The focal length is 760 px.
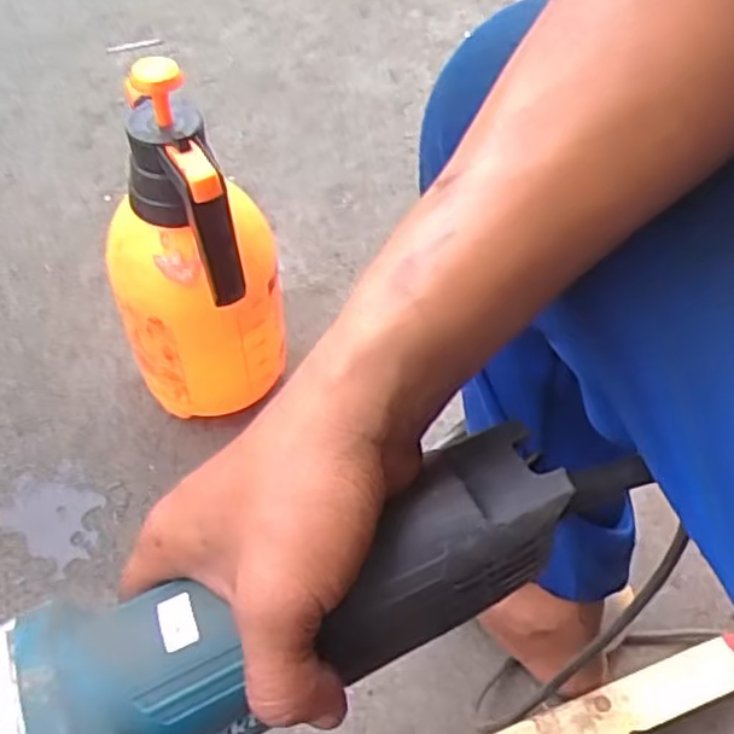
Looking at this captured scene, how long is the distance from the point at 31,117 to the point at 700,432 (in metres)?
0.885

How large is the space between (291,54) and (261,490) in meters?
0.975

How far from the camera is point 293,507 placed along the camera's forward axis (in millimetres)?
223

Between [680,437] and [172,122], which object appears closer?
[680,437]

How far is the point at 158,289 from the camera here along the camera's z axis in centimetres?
56.5

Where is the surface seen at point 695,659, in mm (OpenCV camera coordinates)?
(251, 224, 584)

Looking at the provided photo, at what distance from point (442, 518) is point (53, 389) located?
0.564 meters

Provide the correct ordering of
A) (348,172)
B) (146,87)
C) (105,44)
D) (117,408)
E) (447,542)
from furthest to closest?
(105,44) > (348,172) > (117,408) > (146,87) > (447,542)

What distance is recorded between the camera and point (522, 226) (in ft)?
0.787

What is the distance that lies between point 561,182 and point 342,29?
3.119 feet

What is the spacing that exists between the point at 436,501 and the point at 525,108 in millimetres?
132

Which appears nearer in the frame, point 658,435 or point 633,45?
point 633,45

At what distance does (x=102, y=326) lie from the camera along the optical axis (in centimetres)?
75.4

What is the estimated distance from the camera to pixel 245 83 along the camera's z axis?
1028 millimetres

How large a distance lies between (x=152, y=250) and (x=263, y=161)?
1.187 feet

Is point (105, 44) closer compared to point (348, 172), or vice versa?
point (348, 172)

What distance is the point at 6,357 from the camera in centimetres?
73.2

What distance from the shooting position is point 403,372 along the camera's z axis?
0.235m

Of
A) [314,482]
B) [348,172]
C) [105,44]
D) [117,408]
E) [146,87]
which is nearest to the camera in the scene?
[314,482]

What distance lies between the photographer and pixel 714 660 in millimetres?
581

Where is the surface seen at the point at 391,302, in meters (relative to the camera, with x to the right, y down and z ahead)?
(0.008, -0.020, 0.236)

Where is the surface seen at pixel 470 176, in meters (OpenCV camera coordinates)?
(0.033, -0.060, 0.243)

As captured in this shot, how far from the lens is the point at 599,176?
241 millimetres
